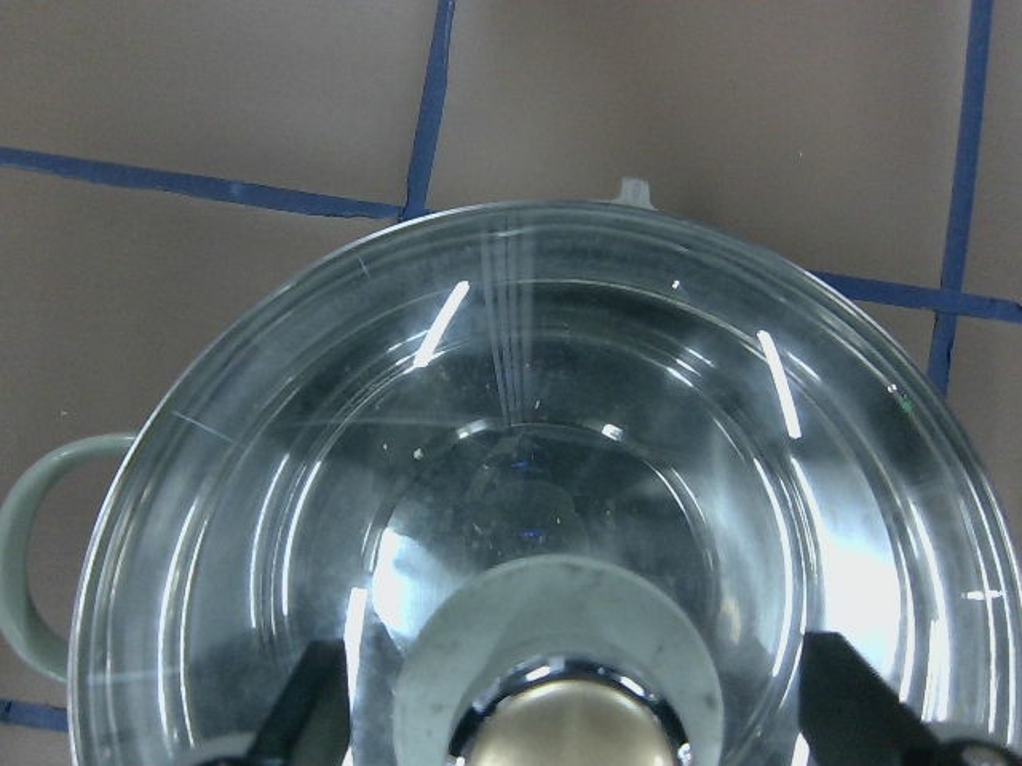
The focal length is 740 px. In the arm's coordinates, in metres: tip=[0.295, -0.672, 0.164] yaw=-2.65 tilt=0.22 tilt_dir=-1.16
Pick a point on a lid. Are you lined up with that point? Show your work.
Lid: at (491, 386)
Spot straight below the gripper: (568, 650)
Error right in the picture: about -0.017 m
Error up in the picture: about 0.062 m
Picture right, in the arm's axes = (cos(yaw), sin(yaw)) = (cos(-2.65), sin(-2.65)) = (-0.882, -0.472)
Picture up, in the arm's axes = (-sin(yaw), cos(yaw)) = (0.472, -0.882)
Move = error right * picture right + error up * picture up = -0.017 * (-0.882, -0.472) + 0.062 * (0.472, -0.882) = (0.044, -0.047) m
New position = tip + move = (0.295, -0.672) + (0.044, -0.047) = (0.339, -0.719) m
Distance to move = sqrt(0.044^2 + (-0.047)^2) = 0.064 m
Lined up (within 0.02 m)? 0.064 >= 0.02, so no
